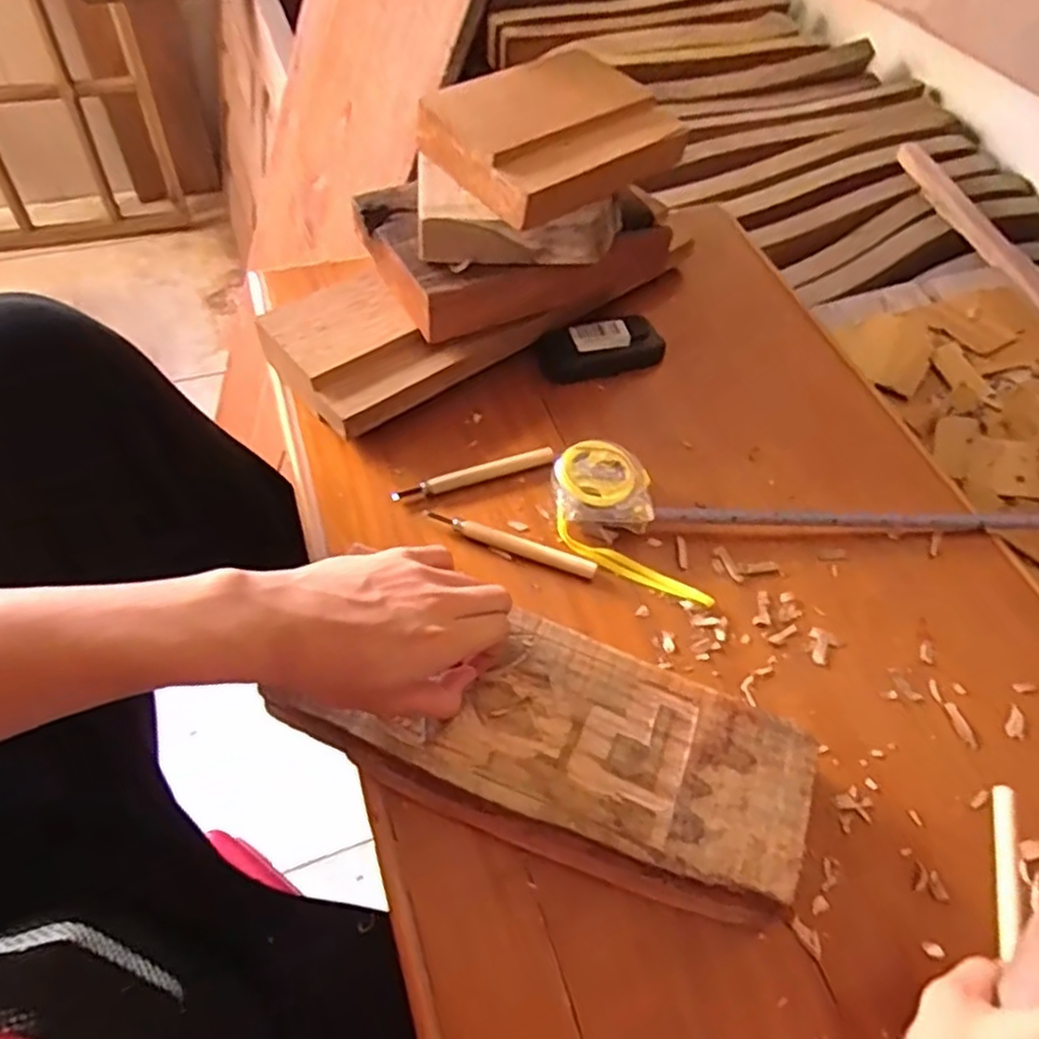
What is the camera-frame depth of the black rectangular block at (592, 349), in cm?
63.6
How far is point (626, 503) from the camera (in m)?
0.514
